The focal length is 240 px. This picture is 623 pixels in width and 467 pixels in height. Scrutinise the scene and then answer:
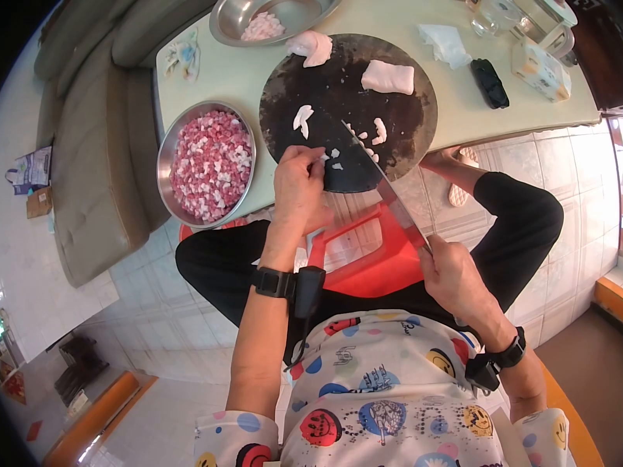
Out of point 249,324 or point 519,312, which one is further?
point 519,312

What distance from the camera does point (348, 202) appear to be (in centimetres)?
89.9

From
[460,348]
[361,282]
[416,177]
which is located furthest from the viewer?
[416,177]

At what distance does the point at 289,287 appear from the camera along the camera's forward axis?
31.4 cm

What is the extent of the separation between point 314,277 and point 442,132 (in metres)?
0.34

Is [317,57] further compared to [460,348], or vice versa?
[317,57]

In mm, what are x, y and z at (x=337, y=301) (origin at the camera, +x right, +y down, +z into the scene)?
(44, 117, 397)

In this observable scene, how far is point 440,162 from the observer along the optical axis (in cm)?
57.6

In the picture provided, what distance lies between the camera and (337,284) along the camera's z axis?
464 mm

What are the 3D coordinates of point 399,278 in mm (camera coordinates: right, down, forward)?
(167, 86, 431)

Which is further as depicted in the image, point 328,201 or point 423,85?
point 328,201

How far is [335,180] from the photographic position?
1.296 ft

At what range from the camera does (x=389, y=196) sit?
2.873ft

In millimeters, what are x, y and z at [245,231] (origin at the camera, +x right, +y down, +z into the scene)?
(-138, -4, 491)

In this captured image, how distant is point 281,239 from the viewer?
1.023 feet

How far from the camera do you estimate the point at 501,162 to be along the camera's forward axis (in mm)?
727

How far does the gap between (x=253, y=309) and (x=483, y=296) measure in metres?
0.29

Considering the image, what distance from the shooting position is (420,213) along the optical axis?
0.87 metres

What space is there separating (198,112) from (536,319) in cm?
172.5

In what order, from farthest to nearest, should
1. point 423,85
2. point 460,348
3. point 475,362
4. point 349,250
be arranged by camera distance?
point 349,250 > point 423,85 > point 460,348 > point 475,362

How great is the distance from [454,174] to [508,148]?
0.52 meters

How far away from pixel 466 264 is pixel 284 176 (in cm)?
25.7

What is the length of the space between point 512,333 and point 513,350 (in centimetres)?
2.6
